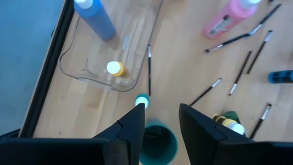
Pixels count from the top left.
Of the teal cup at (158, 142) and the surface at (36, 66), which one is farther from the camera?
The surface at (36, 66).

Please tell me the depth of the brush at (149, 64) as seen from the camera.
16.1 inches.

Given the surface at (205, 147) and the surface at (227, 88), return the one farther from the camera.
The surface at (227, 88).

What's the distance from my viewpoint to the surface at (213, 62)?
16.3 inches.

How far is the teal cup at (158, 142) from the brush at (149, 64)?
8.1 inches.

